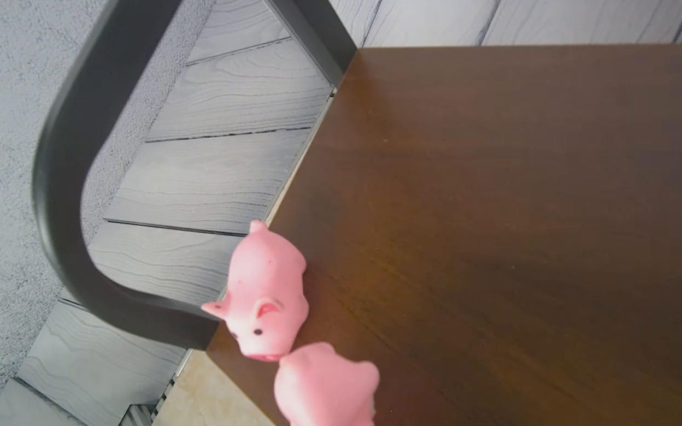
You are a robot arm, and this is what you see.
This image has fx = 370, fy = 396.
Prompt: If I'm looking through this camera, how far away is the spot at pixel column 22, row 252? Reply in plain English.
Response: 18.5 inches from the camera.

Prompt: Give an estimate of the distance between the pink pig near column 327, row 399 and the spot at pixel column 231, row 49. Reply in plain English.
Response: About 23.4 inches, straight-line.

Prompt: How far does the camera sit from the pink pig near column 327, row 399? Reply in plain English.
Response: Roughly 3.5 inches.

